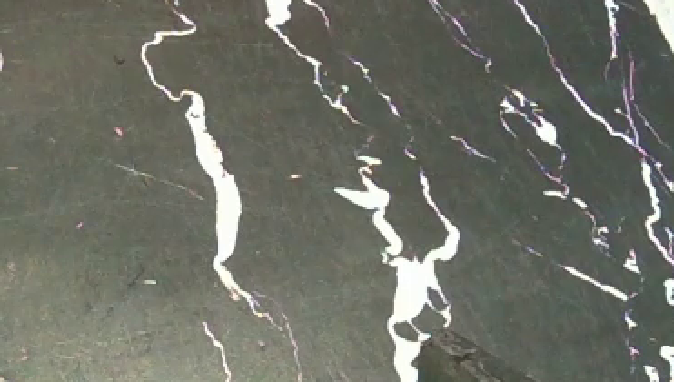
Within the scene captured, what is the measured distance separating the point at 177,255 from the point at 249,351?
0.029 meters

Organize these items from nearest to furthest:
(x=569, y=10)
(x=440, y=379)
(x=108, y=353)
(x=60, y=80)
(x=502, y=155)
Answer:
(x=440, y=379) → (x=108, y=353) → (x=60, y=80) → (x=502, y=155) → (x=569, y=10)

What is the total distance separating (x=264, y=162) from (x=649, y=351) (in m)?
0.107

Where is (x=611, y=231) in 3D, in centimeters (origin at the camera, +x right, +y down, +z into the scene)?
(7.1, 1.1, 21.9)

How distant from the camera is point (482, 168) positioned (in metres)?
0.219

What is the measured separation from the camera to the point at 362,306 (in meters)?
0.191

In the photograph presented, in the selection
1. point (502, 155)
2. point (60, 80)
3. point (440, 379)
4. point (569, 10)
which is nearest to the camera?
point (440, 379)

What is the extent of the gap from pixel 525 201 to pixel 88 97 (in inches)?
4.64

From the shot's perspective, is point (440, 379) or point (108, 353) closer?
point (440, 379)

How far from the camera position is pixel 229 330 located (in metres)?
0.180

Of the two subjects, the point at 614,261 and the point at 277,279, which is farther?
the point at 614,261

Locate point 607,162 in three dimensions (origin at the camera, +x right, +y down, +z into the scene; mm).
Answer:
(73, -7, 229)

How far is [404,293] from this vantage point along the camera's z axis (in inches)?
7.70

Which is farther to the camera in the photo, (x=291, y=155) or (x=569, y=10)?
(x=569, y=10)

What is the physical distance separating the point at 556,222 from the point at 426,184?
36 mm

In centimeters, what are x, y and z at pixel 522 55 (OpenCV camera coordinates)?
(5.2, -3.9, 24.0)

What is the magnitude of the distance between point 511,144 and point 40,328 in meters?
0.133

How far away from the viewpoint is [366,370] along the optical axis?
0.602 ft

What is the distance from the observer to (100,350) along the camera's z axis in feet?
0.557

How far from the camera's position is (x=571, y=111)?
235 mm

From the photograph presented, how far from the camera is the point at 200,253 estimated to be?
0.187 metres

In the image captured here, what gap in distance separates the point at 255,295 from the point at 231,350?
0.015 m

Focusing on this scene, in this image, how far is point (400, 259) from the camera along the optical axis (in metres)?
0.200
